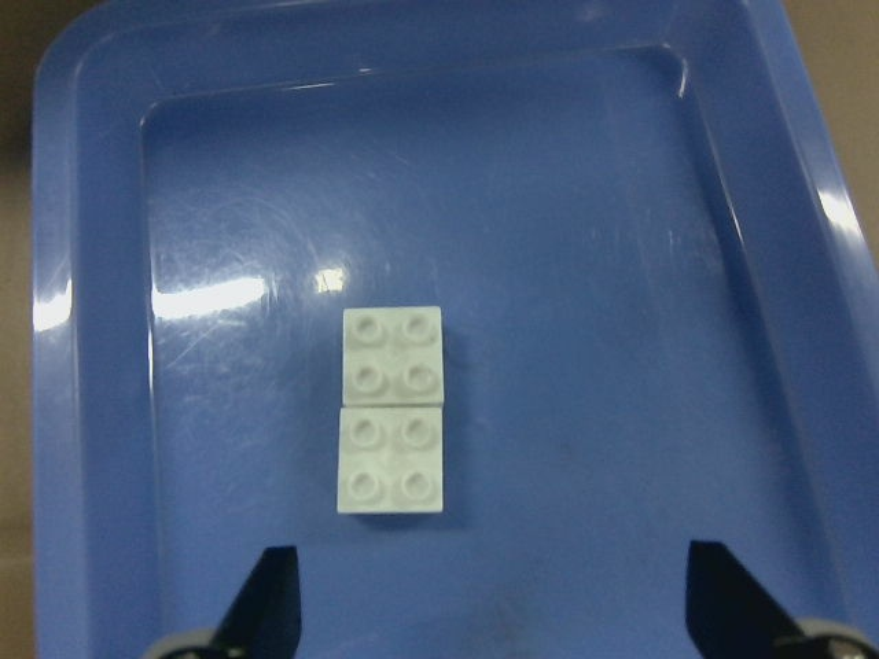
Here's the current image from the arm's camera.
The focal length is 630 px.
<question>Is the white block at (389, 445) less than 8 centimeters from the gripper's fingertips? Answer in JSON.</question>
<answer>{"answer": true}</answer>
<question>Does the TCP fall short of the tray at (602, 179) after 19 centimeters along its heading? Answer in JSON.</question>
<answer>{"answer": false}</answer>
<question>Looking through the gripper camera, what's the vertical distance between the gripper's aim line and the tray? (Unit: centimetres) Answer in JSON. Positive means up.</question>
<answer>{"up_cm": 10.8}</answer>
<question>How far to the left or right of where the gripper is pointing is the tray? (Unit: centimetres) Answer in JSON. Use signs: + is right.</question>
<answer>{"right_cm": 4.9}</answer>
